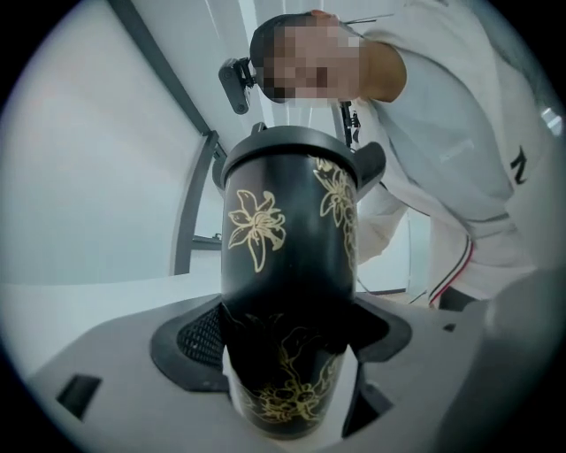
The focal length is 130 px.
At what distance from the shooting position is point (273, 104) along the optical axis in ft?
2.809

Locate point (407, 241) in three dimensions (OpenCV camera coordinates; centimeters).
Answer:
(331.4, 39.4, 290.2)

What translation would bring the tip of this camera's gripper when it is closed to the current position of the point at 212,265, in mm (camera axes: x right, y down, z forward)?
(-734, 327, 1091)

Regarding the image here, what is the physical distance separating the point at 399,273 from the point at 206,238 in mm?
4326

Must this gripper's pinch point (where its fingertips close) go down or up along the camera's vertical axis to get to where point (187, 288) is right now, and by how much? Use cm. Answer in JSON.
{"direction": "down", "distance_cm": 41.0}

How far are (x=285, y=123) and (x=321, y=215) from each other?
1372mm

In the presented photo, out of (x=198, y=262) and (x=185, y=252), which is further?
(x=198, y=262)

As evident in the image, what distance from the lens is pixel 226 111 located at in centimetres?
74.3

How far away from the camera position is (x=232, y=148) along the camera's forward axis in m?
1.162

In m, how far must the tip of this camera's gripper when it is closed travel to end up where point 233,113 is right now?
1.176

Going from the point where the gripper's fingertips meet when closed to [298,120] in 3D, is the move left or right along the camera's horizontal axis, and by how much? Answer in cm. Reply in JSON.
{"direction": "right", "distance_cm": 10.7}

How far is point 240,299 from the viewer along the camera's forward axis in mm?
82

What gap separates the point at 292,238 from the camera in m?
0.079

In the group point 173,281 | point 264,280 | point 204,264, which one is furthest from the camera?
point 204,264

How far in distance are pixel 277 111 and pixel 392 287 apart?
438.0 cm

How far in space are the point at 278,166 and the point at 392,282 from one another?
14.065 feet

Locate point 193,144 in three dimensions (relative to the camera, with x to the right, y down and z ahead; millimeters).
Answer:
(-701, -629, 795)

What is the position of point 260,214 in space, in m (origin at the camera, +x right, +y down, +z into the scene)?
(-0.016, -0.008, 0.083)

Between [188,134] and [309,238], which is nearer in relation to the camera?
[309,238]

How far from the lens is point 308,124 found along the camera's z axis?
106.2 centimetres

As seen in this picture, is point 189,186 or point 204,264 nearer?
point 189,186

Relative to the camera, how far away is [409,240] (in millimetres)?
2893

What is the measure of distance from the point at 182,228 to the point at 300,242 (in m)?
0.954

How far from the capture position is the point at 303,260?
78 mm

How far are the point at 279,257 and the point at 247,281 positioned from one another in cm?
2.8

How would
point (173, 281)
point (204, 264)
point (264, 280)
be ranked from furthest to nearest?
point (204, 264)
point (173, 281)
point (264, 280)

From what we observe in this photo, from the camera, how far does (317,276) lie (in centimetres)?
7.8
